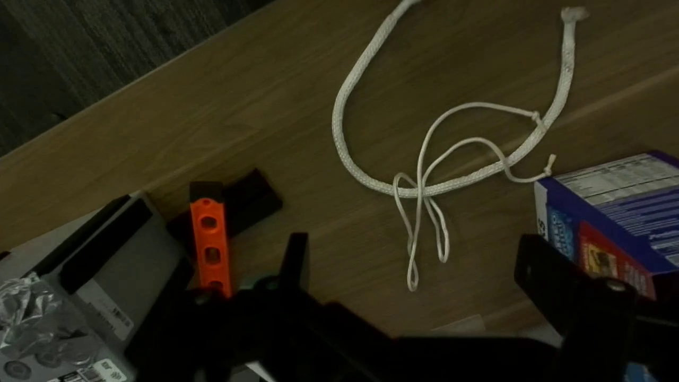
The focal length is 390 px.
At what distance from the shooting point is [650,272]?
33.8 centimetres

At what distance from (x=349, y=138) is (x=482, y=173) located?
0.610ft

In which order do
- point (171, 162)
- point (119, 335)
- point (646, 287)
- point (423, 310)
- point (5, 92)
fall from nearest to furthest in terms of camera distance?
point (646, 287) < point (119, 335) < point (171, 162) < point (423, 310) < point (5, 92)

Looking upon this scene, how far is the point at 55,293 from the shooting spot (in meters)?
0.346

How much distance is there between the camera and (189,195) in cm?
53.7

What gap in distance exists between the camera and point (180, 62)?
0.469m

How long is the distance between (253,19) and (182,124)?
15.9 cm

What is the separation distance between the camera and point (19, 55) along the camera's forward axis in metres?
1.162

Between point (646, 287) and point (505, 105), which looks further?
point (505, 105)

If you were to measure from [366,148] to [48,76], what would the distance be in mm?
1178

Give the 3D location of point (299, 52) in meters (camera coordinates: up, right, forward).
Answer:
(0.169, -0.050, 0.468)

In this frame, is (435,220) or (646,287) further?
(435,220)

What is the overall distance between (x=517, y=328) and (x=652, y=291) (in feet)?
1.152

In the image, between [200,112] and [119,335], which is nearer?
[119,335]

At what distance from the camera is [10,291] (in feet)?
1.125

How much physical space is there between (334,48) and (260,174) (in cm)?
18.9

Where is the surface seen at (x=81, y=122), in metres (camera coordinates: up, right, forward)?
(0.090, -0.329, 0.494)

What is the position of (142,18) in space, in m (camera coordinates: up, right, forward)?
(0.502, -0.570, 1.118)

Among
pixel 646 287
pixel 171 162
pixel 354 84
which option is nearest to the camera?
pixel 646 287

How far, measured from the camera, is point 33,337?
352 millimetres

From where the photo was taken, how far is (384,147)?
520 mm

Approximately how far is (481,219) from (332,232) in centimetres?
21.9

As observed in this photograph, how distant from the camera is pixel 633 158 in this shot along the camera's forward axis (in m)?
0.527
